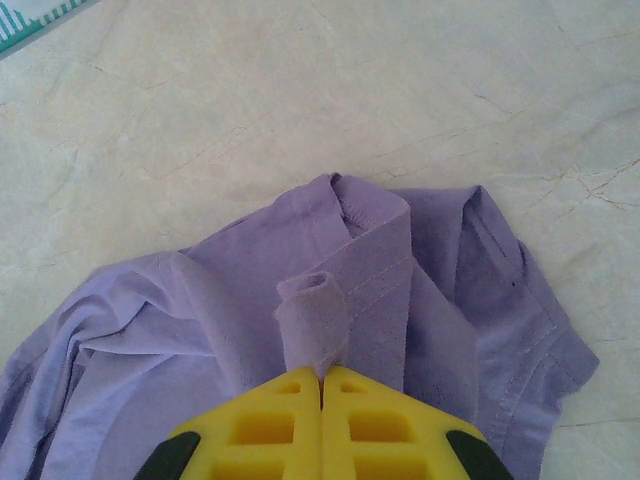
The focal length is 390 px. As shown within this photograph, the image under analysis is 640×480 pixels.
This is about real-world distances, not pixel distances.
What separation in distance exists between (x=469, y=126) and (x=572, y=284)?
3.33 inches

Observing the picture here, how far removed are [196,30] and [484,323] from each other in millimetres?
256

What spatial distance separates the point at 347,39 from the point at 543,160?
0.400 ft

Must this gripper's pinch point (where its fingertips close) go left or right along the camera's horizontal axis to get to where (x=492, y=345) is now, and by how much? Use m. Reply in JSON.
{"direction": "right", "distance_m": 0.075}

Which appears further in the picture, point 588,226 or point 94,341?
point 94,341

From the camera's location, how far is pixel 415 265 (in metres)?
0.18

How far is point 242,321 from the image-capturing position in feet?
0.72

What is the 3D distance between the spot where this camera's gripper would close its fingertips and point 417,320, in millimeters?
86

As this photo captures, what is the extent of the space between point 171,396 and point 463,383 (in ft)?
0.59

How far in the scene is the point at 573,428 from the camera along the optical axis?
0.533ft

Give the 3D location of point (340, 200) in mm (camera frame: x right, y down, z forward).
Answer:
(13, -21, 203)

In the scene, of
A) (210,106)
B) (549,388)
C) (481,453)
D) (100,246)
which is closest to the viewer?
(481,453)

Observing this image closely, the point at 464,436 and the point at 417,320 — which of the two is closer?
the point at 464,436

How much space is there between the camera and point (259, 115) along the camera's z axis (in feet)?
0.79

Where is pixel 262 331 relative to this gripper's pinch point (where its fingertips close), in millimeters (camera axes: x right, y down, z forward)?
(-31, 15, 124)

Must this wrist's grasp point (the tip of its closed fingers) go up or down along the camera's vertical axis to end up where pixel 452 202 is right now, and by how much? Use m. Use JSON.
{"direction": "up", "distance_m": 0.053}

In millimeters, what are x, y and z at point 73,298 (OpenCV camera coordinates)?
(-171, 40, 275)

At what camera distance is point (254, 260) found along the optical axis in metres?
0.22

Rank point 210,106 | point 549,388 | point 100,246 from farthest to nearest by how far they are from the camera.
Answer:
point 100,246 → point 210,106 → point 549,388

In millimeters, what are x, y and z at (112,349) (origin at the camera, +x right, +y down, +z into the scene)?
(-135, 72, 260)

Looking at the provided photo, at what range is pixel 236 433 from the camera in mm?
68

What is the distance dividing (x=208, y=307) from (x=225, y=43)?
0.557ft

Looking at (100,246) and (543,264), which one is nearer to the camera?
(543,264)

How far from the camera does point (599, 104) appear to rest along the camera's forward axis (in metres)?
0.17

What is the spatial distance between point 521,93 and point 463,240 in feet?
0.24

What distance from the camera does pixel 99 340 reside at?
0.27 m

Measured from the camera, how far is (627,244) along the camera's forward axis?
0.16 meters
